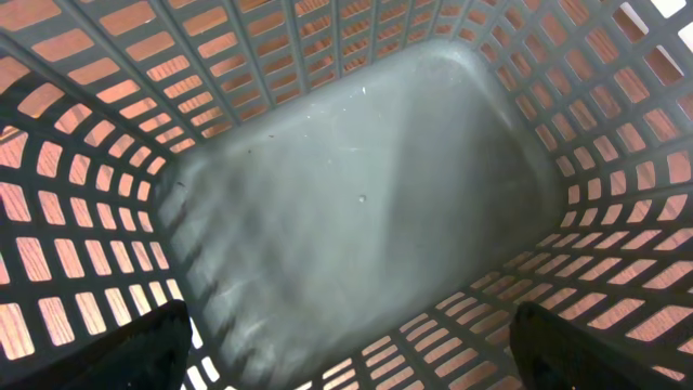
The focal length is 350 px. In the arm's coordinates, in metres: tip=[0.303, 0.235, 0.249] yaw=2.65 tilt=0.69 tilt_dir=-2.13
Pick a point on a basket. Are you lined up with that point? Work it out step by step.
Basket: at (520, 65)
Where the gripper would land if lowered vertically: (330, 290)
Error right in the picture: about 0.167 m
Error up in the picture: about 0.202 m
Picture right, in the arm's axes = (cos(yaw), sin(yaw)) = (cos(2.65), sin(2.65)) = (-0.882, 0.472)
Picture up, in the arm's axes = (-sin(yaw), cos(yaw)) = (-0.472, -0.882)
Move = error right * picture right + error up * picture up = 0.167 * (-0.882, 0.472) + 0.202 * (-0.472, -0.882) = (-0.243, -0.099) m
New position = tip + move = (0.303, 0.235) + (-0.243, -0.099) = (0.060, 0.136) m
Distance to move = sqrt((-0.243)^2 + (-0.099)^2) = 0.262 m
Lined up (within 0.02 m)? 0.262 >= 0.02, so no
